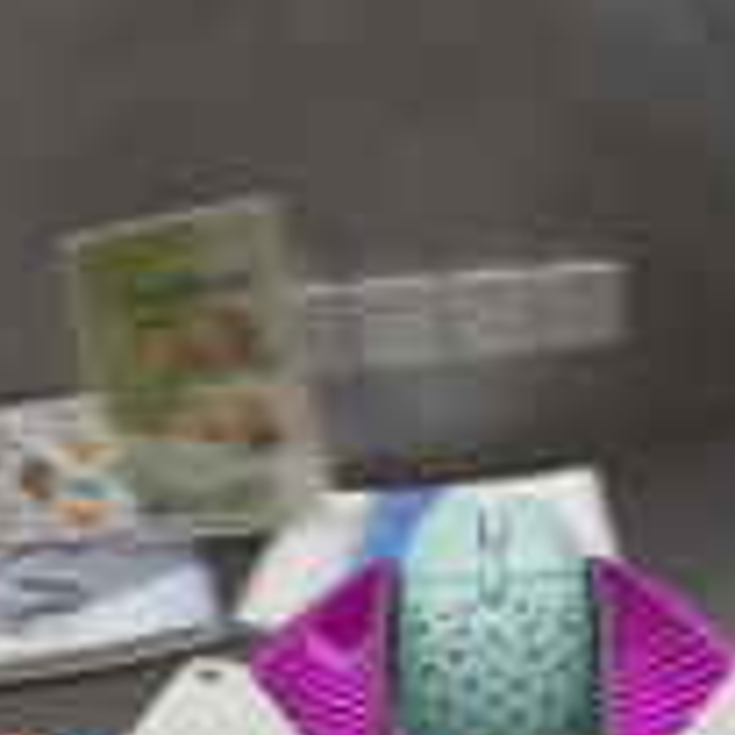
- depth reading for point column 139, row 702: 38.9 cm
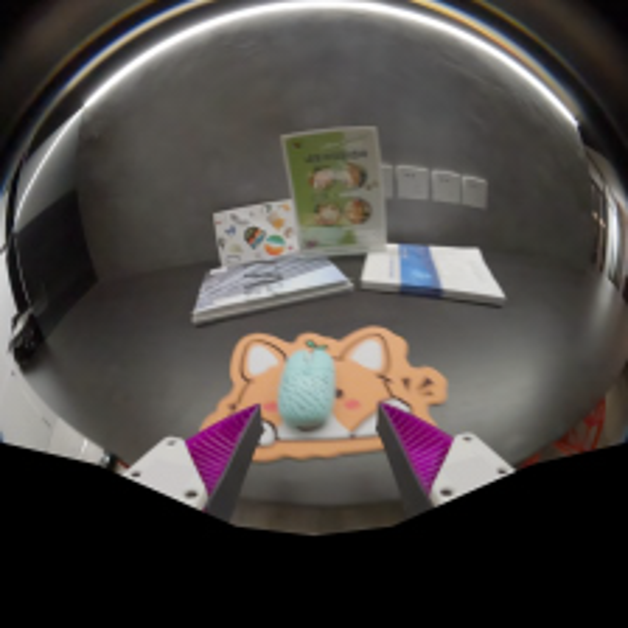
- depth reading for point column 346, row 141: 43.3 cm
